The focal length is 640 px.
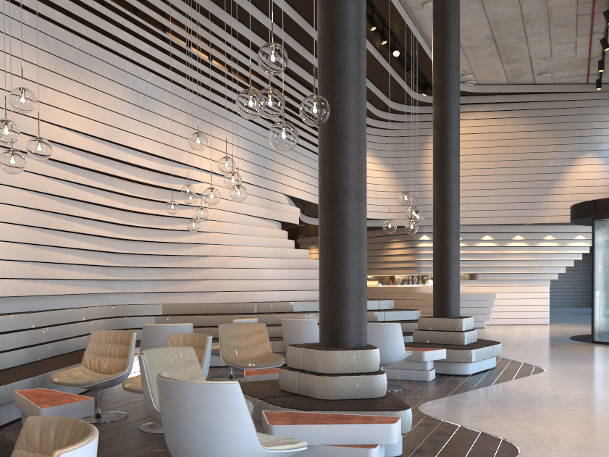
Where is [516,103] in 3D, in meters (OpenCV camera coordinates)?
(5.40, -3.14, 16.60)

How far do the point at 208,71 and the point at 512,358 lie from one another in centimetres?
640

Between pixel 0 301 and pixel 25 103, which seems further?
pixel 0 301

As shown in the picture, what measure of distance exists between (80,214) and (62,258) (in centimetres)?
55

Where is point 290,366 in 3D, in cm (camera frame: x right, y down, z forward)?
(-11, 108, 489)

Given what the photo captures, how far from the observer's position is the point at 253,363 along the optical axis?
6.45m

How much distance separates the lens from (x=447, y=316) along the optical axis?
8.78m

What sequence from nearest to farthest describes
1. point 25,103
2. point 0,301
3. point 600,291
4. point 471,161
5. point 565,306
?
point 25,103 < point 0,301 < point 600,291 < point 471,161 < point 565,306

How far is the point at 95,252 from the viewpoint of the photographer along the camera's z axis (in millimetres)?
8086

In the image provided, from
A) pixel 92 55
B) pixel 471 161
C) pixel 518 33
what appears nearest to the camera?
pixel 92 55

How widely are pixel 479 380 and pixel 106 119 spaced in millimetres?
5417

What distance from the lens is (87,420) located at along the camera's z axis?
17.9 ft

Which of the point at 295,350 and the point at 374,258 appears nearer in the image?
the point at 295,350

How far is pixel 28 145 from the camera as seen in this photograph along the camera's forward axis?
454 cm

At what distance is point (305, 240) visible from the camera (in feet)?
68.8

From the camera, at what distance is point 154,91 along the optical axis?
8.56m

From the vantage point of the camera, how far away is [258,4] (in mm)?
10530

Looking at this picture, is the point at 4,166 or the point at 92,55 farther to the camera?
the point at 92,55

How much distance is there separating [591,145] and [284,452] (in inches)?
611

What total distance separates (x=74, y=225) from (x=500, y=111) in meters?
12.4

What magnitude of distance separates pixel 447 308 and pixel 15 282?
17.9 ft

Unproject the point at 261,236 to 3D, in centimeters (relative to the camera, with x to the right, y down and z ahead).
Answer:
(-72, 14, 1091)

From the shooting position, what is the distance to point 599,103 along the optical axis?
1631 centimetres
